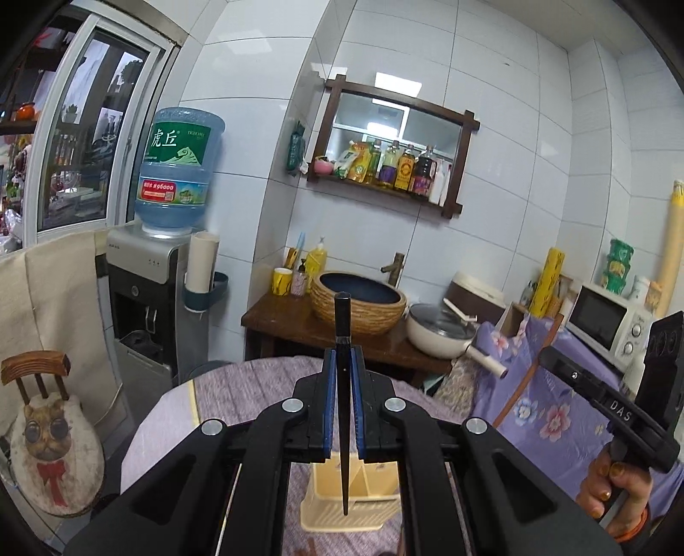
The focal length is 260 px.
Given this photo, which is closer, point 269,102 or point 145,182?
point 145,182

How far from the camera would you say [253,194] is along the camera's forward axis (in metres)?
0.813

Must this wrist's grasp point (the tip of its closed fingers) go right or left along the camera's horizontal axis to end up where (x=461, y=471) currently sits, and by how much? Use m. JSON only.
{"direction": "right", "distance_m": 0.032}

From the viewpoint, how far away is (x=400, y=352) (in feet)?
2.943

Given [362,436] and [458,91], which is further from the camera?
[458,91]

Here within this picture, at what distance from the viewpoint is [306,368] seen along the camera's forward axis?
68.8cm

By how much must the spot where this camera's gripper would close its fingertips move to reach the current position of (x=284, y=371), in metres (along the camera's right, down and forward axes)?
(-0.153, 0.185, 0.518)

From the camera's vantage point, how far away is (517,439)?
2.523ft

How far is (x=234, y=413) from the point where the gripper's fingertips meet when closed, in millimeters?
459

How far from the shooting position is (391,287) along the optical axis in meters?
1.134

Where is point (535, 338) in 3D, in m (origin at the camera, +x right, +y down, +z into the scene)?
(0.915, 0.245, 0.981)

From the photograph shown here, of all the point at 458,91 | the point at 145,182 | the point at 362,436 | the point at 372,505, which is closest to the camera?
the point at 362,436

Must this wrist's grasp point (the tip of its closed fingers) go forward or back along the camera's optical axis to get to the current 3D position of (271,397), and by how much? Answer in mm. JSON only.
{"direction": "forward", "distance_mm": 414}

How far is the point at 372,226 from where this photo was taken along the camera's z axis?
47.64 inches

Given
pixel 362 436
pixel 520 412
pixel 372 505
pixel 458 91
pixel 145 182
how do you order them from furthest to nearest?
1. pixel 458 91
2. pixel 520 412
3. pixel 145 182
4. pixel 372 505
5. pixel 362 436

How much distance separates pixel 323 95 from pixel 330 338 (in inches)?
43.89

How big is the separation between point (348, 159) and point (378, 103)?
1.179 ft

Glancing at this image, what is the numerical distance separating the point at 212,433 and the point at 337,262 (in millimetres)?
1221

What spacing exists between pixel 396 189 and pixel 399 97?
18.67 inches

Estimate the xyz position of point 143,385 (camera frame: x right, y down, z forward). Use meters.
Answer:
(-0.759, 0.376, 0.733)

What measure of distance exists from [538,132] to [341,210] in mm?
1242

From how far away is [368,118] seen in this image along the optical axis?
1061 millimetres

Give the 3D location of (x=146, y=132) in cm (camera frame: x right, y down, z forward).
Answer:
(-71.2, -56.1, 62.1)

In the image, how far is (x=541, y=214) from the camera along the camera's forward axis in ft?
3.647

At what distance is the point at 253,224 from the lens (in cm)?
84.4

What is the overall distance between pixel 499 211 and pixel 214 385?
4.606ft

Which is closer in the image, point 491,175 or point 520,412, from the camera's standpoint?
point 520,412
